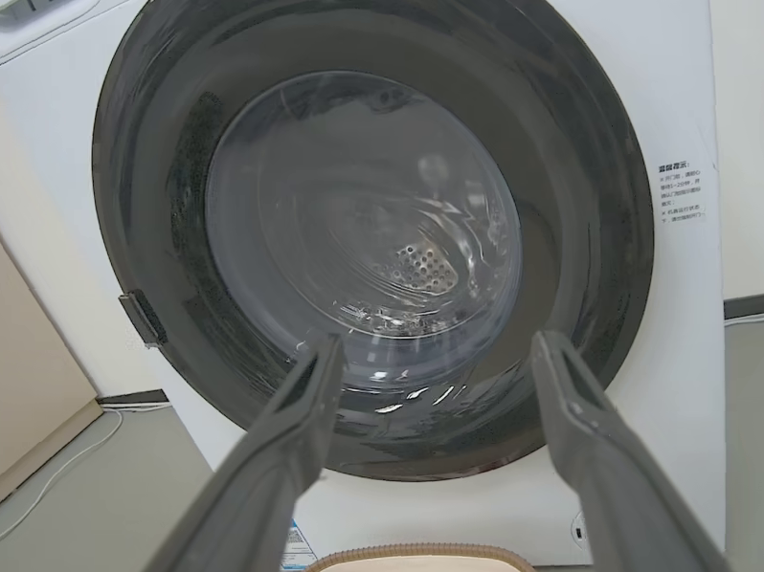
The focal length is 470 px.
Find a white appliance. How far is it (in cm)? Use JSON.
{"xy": [340, 30], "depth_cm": 32.4}
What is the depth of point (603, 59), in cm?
33.2
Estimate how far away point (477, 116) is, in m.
0.339
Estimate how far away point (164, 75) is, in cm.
36.1
